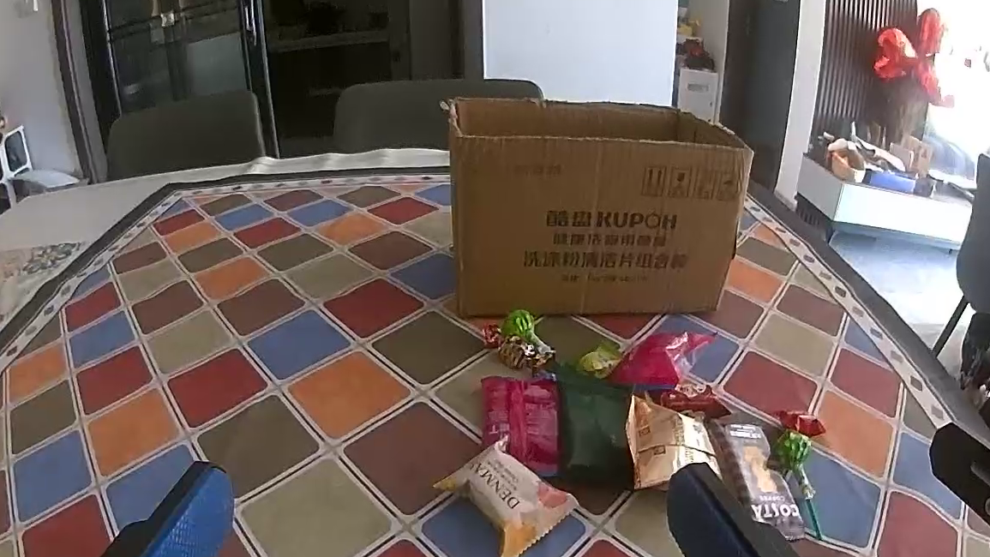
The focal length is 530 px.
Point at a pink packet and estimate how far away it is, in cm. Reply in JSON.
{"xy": [520, 408], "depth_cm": 31.7}
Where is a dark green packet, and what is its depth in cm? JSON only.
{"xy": [596, 408], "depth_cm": 31.4}
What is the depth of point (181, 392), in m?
0.36
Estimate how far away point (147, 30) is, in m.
1.46
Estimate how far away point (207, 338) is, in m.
0.41
